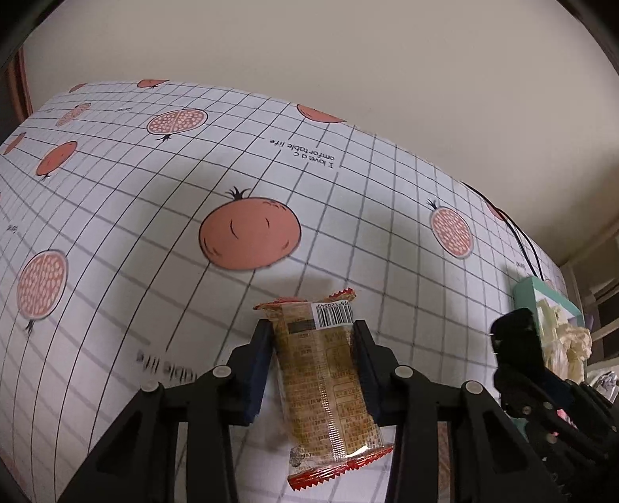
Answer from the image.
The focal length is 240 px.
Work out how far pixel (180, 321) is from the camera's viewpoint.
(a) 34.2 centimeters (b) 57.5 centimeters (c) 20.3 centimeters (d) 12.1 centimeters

d

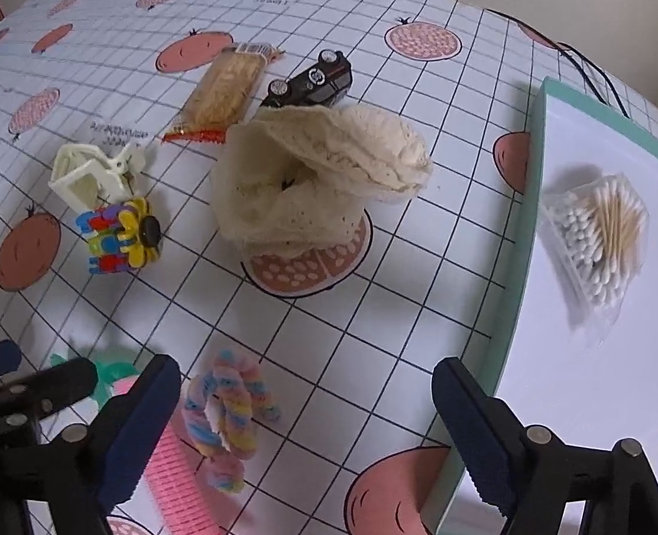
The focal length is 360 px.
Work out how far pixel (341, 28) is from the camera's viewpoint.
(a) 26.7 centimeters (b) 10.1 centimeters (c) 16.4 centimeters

a

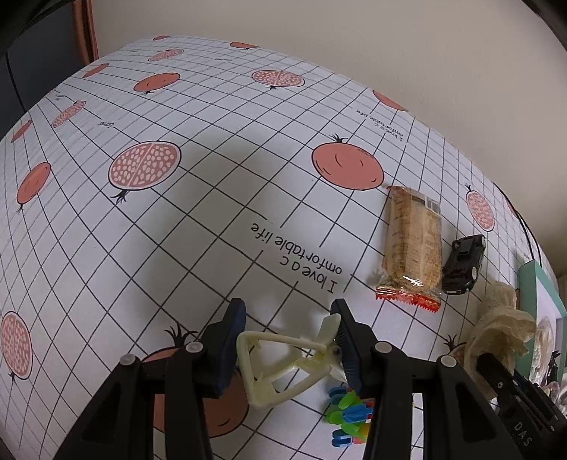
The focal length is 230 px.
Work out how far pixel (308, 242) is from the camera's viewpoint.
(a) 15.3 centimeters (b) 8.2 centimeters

a

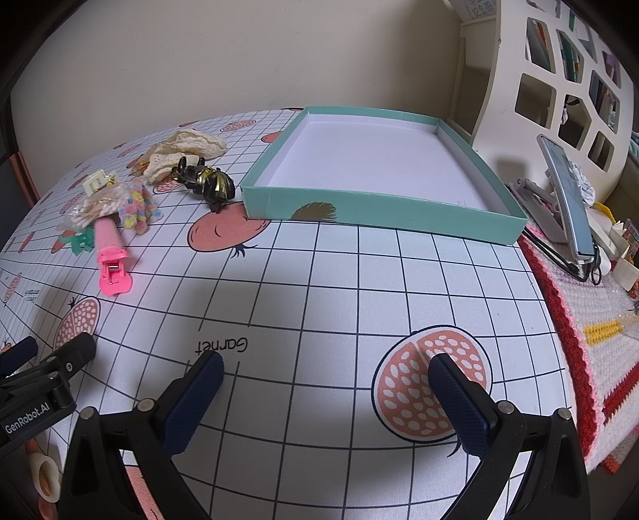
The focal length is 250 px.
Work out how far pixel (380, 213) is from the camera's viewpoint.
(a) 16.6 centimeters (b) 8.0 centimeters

a

